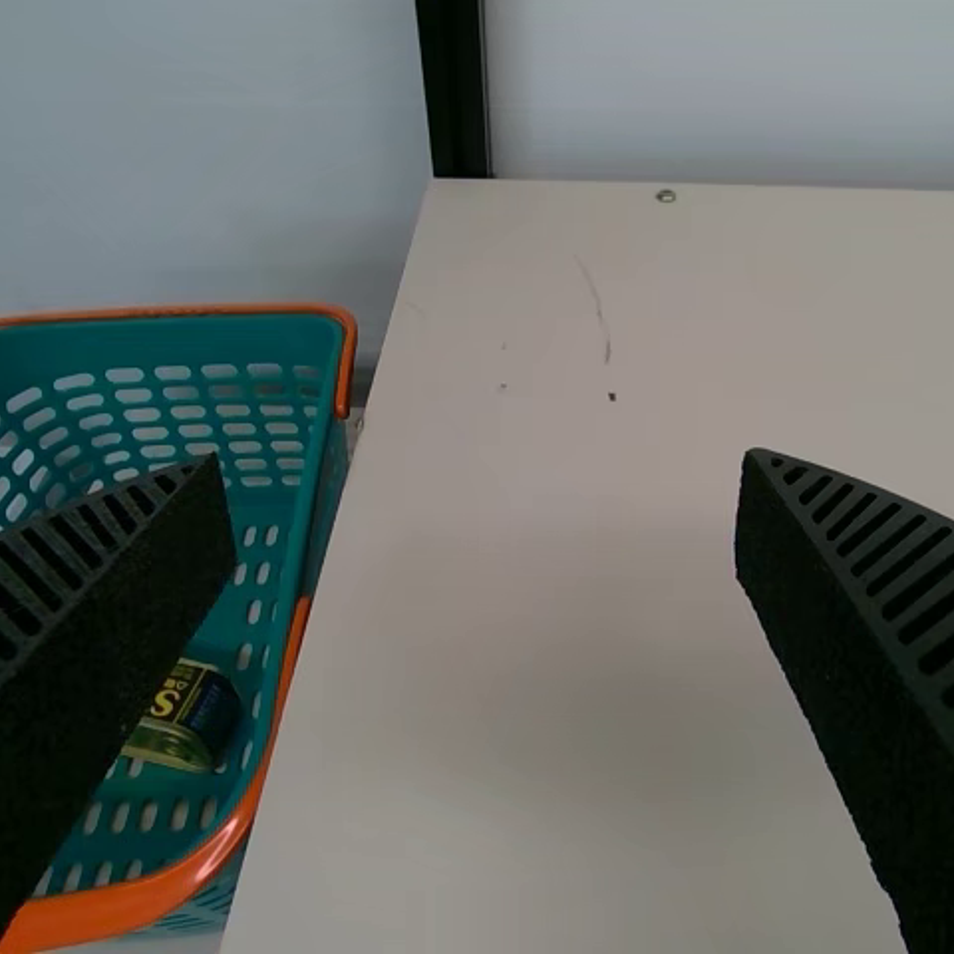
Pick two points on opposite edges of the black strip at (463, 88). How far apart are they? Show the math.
True span ≈ 4.0 cm
Edges: (426, 91), (485, 87)
Apparent span = √((485 - 426)² + (91 - 87)²) = 59 px
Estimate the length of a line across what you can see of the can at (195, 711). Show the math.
True span ≈ 6.8 cm
Edges: (165, 764), (218, 672)
Apparent span = √((218 - 165)² + (764 - 672)²) = 106 px
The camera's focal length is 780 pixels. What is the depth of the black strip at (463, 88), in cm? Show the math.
Depth = focal length · true span / apparent span = 780 · 4.0 / 59 = 52.9 cm
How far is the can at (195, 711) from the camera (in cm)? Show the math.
Depth = focal length · true span / apparent span = 780 · 6.8 / 106 = 50.0 cm
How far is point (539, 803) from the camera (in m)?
0.274
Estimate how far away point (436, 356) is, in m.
0.431
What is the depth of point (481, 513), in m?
0.360
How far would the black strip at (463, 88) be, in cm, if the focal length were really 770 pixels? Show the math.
Depth = focal length · true span / apparent span = 770 · 4.0 / 59 = 52.2 cm
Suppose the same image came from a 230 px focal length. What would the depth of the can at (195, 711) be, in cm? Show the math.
Depth = focal length · true span / apparent span = 230 · 6.8 / 106 = 14.8 cm
